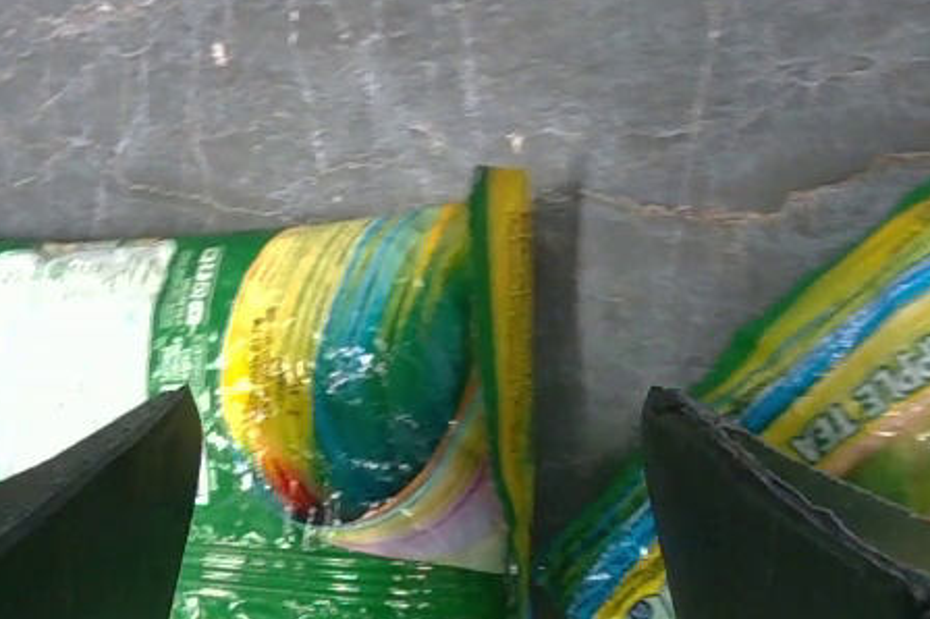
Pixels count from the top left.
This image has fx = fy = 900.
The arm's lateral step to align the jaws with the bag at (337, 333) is 14 mm left.
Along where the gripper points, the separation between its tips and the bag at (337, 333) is 13 mm.
